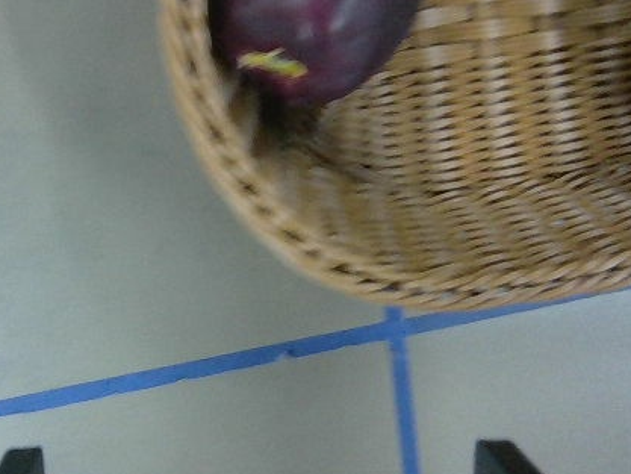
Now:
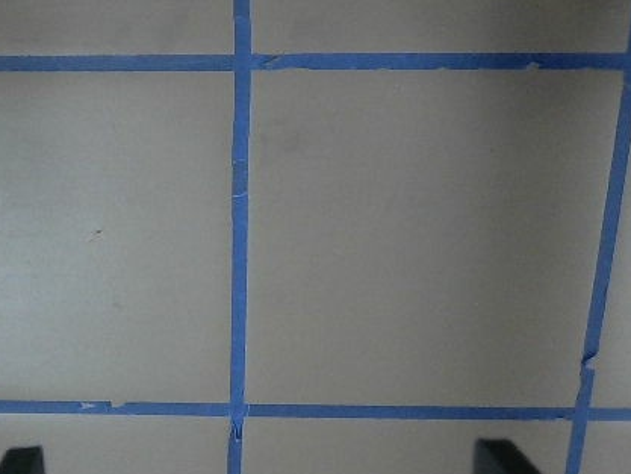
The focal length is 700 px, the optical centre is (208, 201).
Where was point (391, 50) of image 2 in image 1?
[115, 374]
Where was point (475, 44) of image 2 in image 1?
[213, 348]
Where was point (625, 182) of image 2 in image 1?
[418, 453]
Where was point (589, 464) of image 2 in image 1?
out of view
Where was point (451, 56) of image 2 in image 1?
[188, 366]
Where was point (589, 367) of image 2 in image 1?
out of view
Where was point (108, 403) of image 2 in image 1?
out of view
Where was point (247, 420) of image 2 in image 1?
out of view
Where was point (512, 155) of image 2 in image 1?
[285, 453]
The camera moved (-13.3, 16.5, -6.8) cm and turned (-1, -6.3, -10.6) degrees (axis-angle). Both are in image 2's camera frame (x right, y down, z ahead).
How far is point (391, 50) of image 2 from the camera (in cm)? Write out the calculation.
In image 1: (115, 374)
Lens distortion: small
With the camera's turn undone = (115, 374) rotated by (1, 6.3, 10.6) degrees = (164, 347)
Parallax in y = 347 - 50 = 297 px
Pixels from centre = 347 - 201 = 146 px
Depth = (focal length · move down - pixels from centre · move ahead) / parallax = (700 · 16.5 - 146 · (-6.8)) / 297 = (11550 - (-992.8)) / 297 = 12542.8 / 297 = 42.2 cm
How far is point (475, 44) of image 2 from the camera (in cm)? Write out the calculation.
In image 1: (213, 348)
Lens distortion: small
With the camera's turn undone = (213, 348) rotated by (1, 6.3, 10.6) degrees = (264, 342)
Parallax in y = 342 - 44 = 298 px
Pixels from centre = 342 - 201 = 141 px
Depth = (focal length · move down - pixels from centre · move ahead) / parallax = (700 · 16.5 - 141 · (-6.8)) / 298 = (11550 - (-958.8)) / 298 = 12508.8 / 298 = 42.0 cm
